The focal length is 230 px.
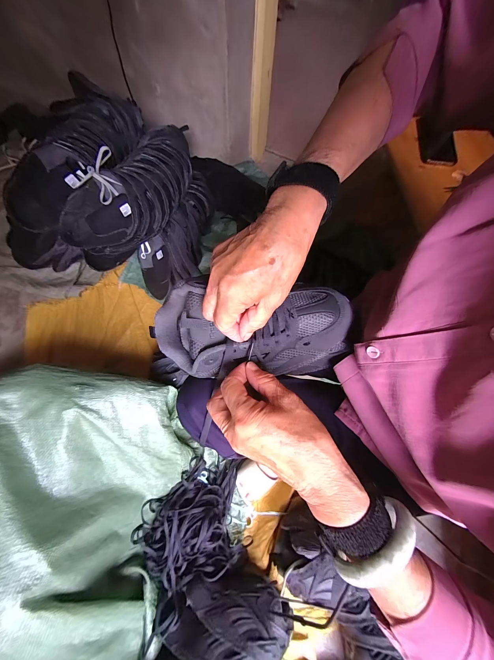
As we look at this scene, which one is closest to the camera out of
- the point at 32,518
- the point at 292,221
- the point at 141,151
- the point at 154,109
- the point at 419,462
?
the point at 292,221

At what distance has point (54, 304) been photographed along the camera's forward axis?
827mm

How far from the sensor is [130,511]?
0.531 m

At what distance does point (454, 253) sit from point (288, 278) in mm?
143

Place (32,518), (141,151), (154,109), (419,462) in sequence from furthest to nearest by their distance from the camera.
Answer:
(154,109), (141,151), (32,518), (419,462)

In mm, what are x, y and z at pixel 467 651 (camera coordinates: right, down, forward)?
(140, 204, 147)

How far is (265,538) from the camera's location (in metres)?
0.589

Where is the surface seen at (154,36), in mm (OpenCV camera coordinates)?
(-300, -950, 749)

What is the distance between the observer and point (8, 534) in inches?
13.78

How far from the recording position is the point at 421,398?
215 millimetres

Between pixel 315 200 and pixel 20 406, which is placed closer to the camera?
pixel 315 200

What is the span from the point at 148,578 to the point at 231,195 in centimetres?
122.0

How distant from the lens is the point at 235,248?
0.674ft

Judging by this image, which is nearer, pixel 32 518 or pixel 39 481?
pixel 32 518

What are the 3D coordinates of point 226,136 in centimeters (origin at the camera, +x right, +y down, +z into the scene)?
(-8.3, -78.6, 94.0)

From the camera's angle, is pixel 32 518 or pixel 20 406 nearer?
pixel 32 518

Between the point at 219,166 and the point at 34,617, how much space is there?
1324mm

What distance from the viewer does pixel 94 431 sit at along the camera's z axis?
47.1cm

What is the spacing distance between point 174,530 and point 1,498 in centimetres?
34.6

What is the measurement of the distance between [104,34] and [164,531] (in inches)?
59.59

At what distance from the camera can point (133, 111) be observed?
2.265 feet

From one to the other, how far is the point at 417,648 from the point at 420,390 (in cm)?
17.6

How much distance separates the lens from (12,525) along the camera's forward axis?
0.355 metres
